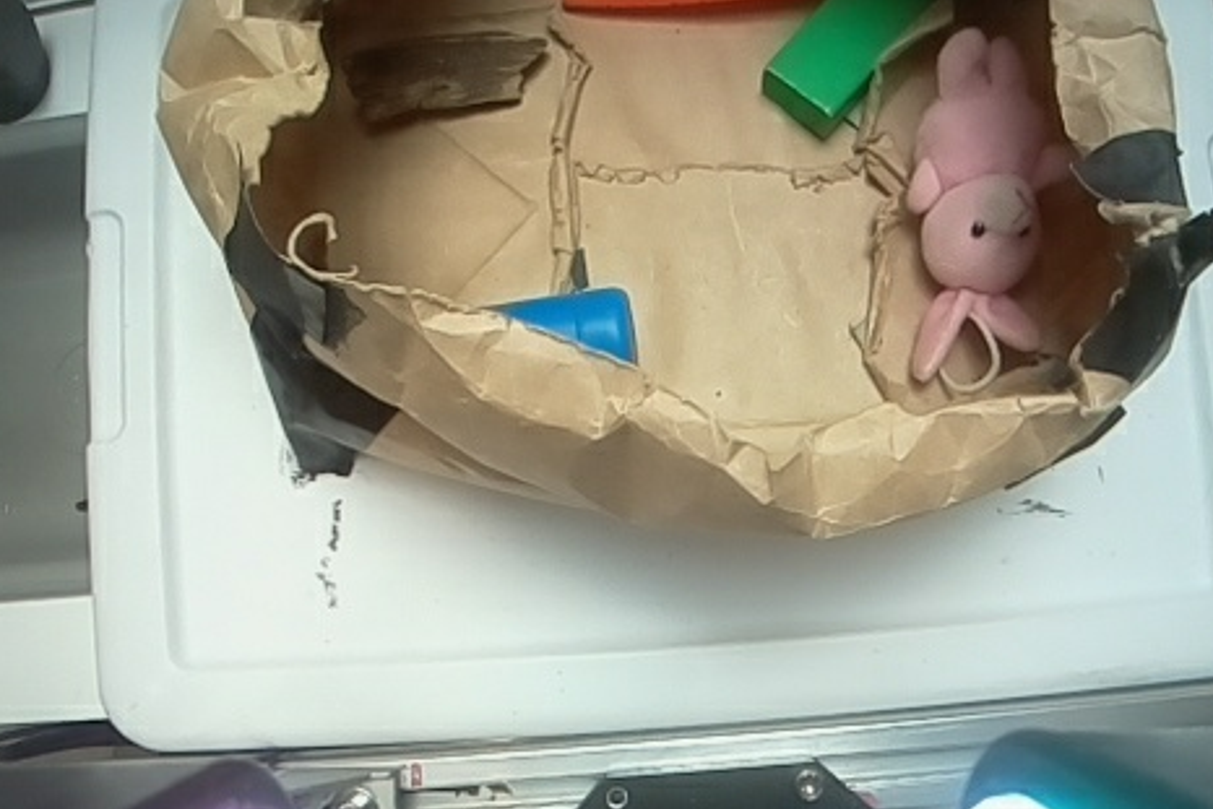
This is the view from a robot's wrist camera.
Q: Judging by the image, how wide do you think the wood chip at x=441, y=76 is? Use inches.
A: Approx. 1 inch.
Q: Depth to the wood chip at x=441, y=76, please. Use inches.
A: Approx. 11 inches.
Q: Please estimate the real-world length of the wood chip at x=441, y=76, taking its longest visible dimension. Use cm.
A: Approx. 7 centimetres.
